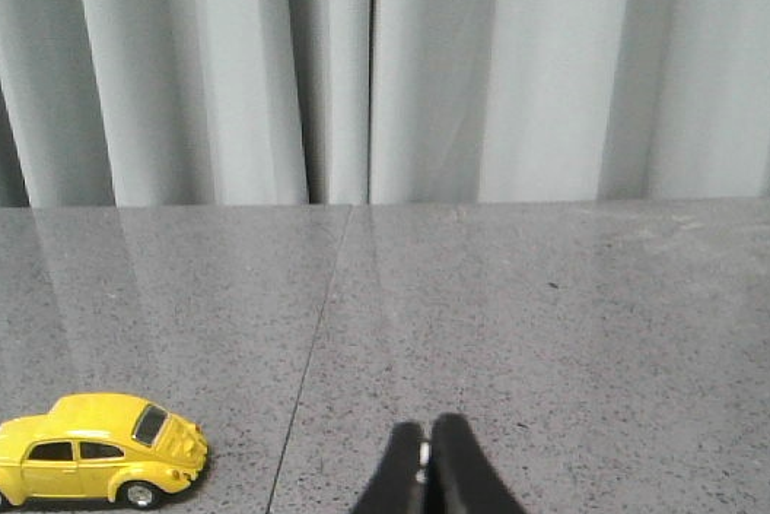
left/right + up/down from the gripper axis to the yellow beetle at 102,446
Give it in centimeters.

Left 14.8 centimeters / down 11.4 centimeters

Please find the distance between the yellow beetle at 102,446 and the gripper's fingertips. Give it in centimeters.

Approx. 25.8 centimeters

